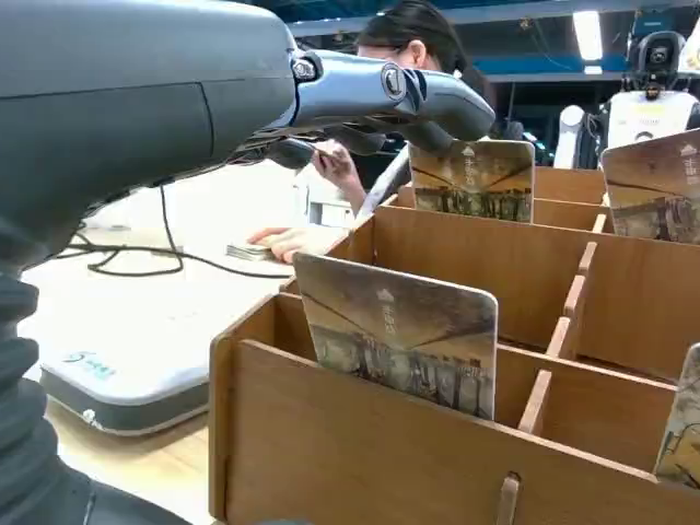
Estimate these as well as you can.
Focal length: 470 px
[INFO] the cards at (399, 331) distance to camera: 12.1 centimetres
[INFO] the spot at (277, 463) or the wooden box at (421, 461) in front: the wooden box at (421, 461)
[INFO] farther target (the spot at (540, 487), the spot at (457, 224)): the spot at (457, 224)
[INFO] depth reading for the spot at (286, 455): 15.5 centimetres
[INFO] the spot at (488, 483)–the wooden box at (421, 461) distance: 1.9 centimetres
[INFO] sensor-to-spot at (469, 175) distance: 21.4 centimetres
